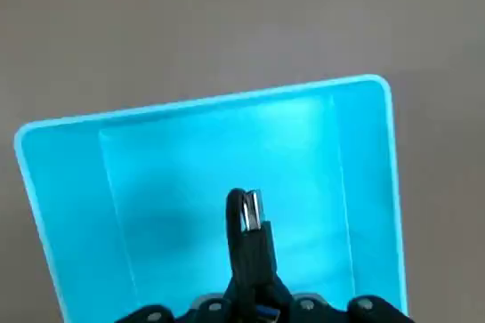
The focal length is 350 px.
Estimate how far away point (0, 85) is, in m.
0.284
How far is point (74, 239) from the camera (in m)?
0.249
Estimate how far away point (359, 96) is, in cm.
26.5
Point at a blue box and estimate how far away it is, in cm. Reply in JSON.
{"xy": [128, 187], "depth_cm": 31.2}
